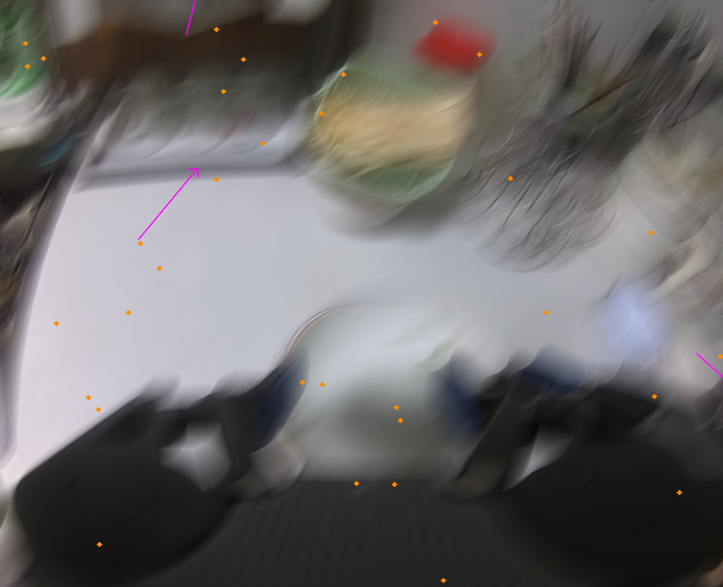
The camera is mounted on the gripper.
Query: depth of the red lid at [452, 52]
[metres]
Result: The depth of the red lid at [452, 52] is 0.388 m.
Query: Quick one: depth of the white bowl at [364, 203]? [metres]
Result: The estimated depth of the white bowl at [364, 203] from the camera is 0.342 m.
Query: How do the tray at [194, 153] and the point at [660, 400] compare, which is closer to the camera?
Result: Of the tray at [194, 153] and the point at [660, 400], the one in front from the camera's view is the point at [660, 400].
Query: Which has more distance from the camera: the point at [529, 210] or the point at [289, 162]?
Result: Between the point at [289, 162] and the point at [529, 210], the more distant from the lens is the point at [529, 210].
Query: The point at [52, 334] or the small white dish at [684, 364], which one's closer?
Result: Of the small white dish at [684, 364] and the point at [52, 334], nearest the camera position is the point at [52, 334].
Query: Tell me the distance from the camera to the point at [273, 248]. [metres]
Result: From the lens, the point at [273, 248] is about 0.366 m away.
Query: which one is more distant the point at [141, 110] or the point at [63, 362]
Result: Of the point at [141, 110] and the point at [63, 362], the one sitting further away is the point at [141, 110].
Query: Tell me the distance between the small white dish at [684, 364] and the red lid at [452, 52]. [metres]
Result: Going straight from the small white dish at [684, 364] to the red lid at [452, 52] covers 0.558 m.
